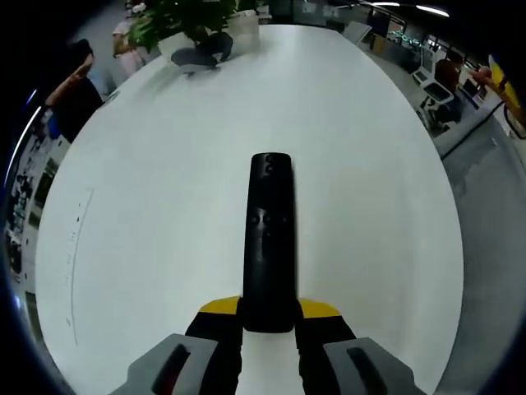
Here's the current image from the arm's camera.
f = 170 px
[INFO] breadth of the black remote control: 37 millimetres
